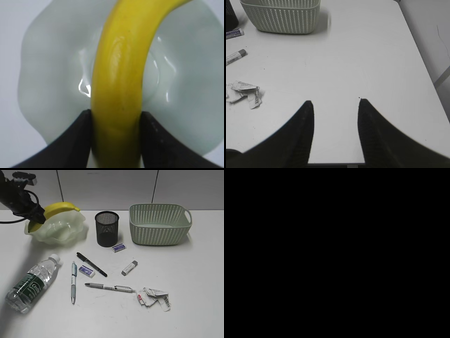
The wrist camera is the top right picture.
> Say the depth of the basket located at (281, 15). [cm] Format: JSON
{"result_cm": 44.8}
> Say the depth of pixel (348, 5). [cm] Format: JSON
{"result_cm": 62.8}
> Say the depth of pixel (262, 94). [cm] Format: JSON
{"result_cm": 38.3}
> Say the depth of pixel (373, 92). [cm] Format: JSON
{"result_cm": 40.6}
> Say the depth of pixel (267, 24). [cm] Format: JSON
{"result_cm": 47.6}
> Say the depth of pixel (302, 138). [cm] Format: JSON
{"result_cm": 8.2}
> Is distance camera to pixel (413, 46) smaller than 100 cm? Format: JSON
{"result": true}
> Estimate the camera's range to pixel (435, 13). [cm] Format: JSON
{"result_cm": 47.3}
